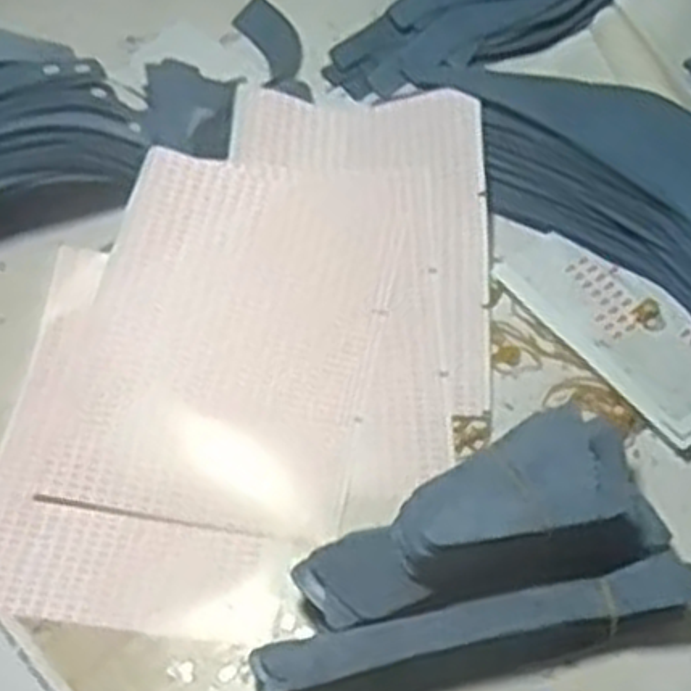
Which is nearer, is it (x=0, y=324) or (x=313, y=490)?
(x=313, y=490)

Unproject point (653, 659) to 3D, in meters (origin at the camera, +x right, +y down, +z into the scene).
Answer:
(0.144, 0.147, 0.535)

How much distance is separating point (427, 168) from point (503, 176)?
0.044 m

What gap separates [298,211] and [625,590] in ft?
0.910

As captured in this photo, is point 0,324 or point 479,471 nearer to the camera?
point 479,471

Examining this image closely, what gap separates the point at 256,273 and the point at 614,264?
7.83 inches

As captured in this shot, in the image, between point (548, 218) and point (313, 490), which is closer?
point (313, 490)

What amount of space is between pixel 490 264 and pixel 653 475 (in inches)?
5.92

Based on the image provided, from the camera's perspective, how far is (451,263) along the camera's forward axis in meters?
0.653

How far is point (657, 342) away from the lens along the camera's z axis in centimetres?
62.3

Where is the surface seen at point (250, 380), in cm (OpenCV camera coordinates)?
(-4.9, 1.9, 61.2)

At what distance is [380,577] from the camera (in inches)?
20.93

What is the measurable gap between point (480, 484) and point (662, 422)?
5.02 inches

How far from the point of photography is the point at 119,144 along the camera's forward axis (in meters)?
0.658

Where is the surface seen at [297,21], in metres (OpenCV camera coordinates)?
(-0.030, -0.206, 0.766)

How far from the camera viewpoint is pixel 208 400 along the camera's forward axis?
23.84 inches

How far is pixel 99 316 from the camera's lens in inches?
24.47

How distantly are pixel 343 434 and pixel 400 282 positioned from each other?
9.9 centimetres

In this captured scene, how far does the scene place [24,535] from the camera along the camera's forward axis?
574mm

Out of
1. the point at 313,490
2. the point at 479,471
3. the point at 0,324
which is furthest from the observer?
the point at 0,324

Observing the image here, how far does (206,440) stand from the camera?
59.6cm

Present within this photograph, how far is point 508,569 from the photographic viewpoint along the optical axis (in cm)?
52.8

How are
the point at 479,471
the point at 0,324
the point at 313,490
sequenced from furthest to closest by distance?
the point at 0,324, the point at 313,490, the point at 479,471
